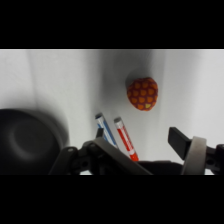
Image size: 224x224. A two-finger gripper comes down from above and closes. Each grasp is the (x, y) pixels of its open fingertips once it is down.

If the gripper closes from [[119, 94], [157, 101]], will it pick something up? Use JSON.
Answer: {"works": true}

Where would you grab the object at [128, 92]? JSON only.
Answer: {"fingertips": [[132, 112], [148, 71]]}

